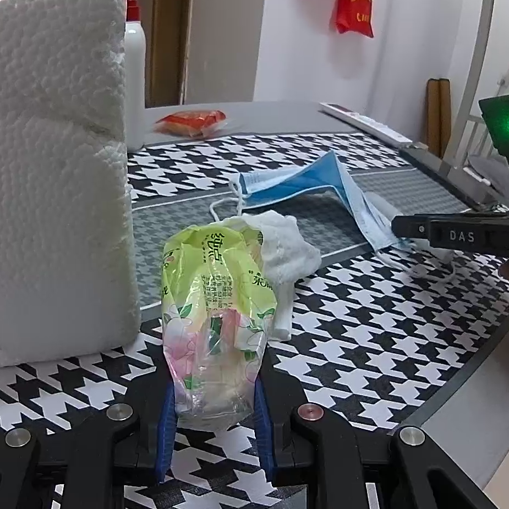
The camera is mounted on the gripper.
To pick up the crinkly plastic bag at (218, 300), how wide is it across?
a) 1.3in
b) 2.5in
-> a
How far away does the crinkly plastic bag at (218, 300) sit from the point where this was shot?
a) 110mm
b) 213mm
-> a
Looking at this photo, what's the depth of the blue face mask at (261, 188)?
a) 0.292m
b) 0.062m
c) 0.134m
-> a
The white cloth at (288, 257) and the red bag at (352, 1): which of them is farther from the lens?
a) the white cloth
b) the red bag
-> b
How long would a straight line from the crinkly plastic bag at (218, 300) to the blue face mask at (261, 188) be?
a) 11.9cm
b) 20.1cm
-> b
